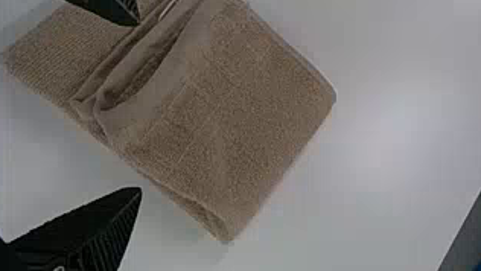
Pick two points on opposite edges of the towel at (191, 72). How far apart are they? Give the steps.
Actual span ≈ 16.8 cm
Edge pixels: (113, 151), (254, 10)
Span in pixels = √((254 - 113)² + (151 - 10)²) = 199 px
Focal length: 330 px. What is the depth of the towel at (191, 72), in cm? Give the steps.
Distance from the camera = focal length × actual span / span in pixels = 330 × 16.8 / 199 = 27.9 cm
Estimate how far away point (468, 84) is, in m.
0.461
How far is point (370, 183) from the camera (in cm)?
37.8
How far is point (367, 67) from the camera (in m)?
0.385
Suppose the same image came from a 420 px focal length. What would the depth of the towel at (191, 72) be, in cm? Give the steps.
Distance from the camera = focal length × actual span / span in pixels = 420 × 16.8 / 199 = 35.5 cm
